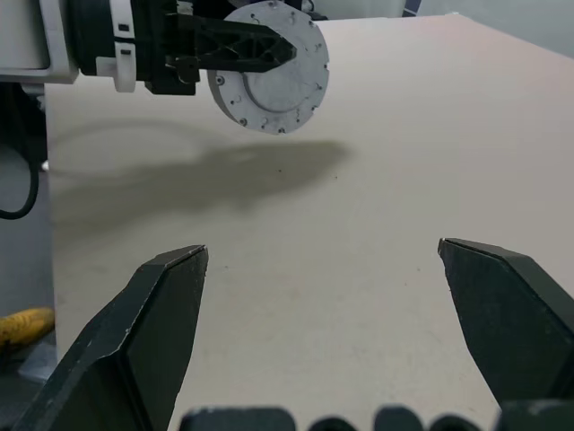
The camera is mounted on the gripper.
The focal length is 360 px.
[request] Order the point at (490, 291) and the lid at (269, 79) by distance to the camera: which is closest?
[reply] the point at (490, 291)
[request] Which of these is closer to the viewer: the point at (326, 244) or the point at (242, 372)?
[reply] the point at (242, 372)
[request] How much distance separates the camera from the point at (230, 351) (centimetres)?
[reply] 17.5cm
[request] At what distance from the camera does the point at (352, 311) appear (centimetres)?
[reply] 19.7cm
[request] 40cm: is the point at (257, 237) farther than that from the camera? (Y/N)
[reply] N
